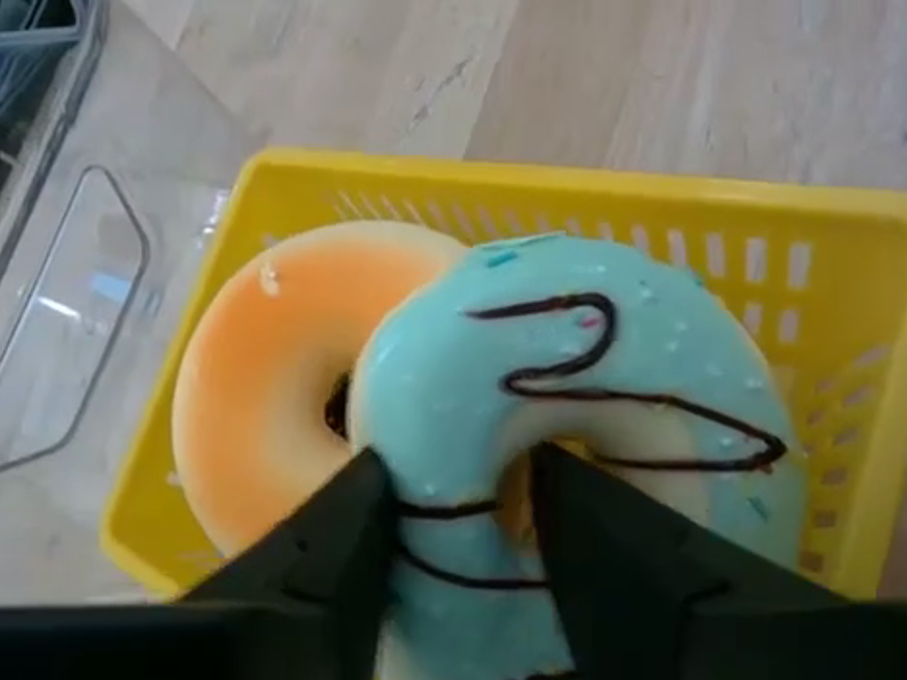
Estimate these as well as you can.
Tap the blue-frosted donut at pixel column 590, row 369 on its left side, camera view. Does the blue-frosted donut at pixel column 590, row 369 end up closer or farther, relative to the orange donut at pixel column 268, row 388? farther
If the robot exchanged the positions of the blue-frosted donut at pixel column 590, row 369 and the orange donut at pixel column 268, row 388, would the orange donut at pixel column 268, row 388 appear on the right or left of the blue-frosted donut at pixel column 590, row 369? right
